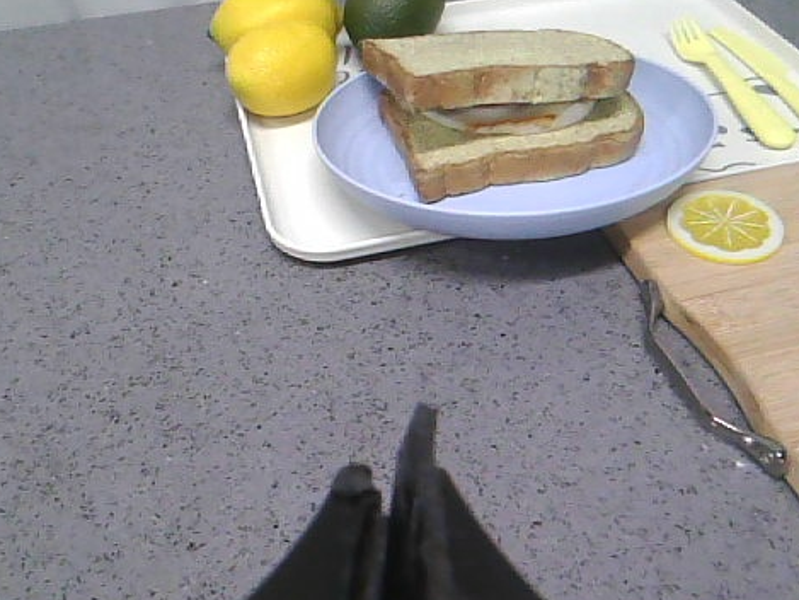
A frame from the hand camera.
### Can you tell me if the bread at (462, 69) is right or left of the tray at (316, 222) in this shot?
Right

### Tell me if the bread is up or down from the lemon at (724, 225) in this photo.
Up

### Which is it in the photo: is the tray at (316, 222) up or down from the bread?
Down

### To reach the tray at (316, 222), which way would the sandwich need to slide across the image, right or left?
Left

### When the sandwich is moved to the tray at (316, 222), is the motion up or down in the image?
Down

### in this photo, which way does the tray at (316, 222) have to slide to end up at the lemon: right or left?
Right

